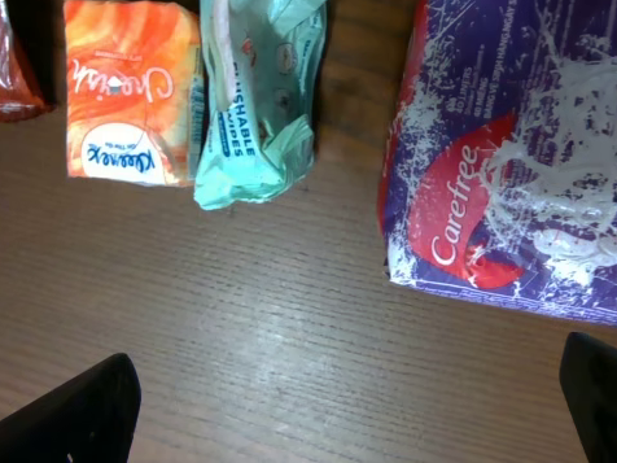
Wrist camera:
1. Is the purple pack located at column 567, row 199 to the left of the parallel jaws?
No.
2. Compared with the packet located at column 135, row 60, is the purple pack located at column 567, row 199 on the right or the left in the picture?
Right.
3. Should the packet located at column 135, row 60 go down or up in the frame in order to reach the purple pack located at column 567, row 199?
Down.
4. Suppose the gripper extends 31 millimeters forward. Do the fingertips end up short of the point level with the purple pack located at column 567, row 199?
Yes.
